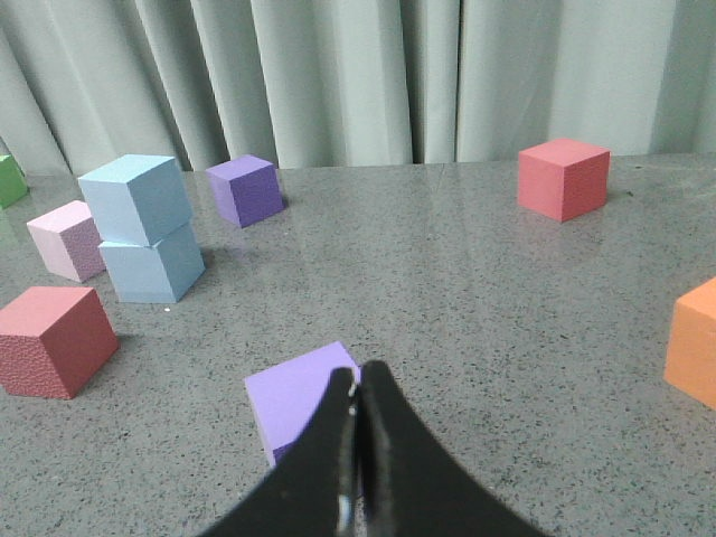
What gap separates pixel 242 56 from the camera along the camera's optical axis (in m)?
0.765

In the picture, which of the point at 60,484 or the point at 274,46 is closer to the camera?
the point at 60,484

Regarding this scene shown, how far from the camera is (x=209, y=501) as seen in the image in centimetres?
32.2

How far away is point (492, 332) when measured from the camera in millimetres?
418

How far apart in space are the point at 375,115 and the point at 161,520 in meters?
0.551

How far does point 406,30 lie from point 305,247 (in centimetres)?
31.5

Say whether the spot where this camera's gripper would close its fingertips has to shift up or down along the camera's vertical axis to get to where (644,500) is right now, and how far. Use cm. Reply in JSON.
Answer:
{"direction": "down", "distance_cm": 9.5}

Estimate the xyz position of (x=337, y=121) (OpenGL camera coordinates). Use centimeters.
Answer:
(-2.4, 18.9, -77.5)

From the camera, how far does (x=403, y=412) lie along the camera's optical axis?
0.301ft

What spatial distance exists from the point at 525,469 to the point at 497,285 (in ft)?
0.611

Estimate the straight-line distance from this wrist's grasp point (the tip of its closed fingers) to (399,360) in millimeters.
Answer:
292

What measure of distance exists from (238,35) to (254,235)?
0.312 meters

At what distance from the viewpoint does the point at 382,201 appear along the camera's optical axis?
0.652m

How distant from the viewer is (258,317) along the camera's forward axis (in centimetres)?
47.6

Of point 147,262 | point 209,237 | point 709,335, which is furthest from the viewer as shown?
point 209,237

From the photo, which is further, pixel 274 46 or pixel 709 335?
pixel 274 46

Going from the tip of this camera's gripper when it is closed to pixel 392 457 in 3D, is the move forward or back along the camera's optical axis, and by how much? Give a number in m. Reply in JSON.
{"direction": "back", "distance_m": 0.038}

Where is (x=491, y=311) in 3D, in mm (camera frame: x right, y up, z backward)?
(110, -45, -441)

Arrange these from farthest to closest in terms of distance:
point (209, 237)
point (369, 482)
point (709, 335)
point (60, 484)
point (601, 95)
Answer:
point (601, 95), point (209, 237), point (60, 484), point (709, 335), point (369, 482)

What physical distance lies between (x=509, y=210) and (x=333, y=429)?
53.6 centimetres

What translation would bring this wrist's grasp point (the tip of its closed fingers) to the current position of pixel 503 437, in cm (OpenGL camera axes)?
(8.7, -7.8, -21.7)

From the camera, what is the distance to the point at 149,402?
0.402m

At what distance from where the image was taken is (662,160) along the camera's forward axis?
64.8 centimetres

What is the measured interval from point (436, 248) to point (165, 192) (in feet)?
0.849

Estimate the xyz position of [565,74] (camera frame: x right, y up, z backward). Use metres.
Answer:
(0.258, 0.222, -0.680)

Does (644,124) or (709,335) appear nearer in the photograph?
(709,335)

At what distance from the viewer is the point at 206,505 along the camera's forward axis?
0.320 meters
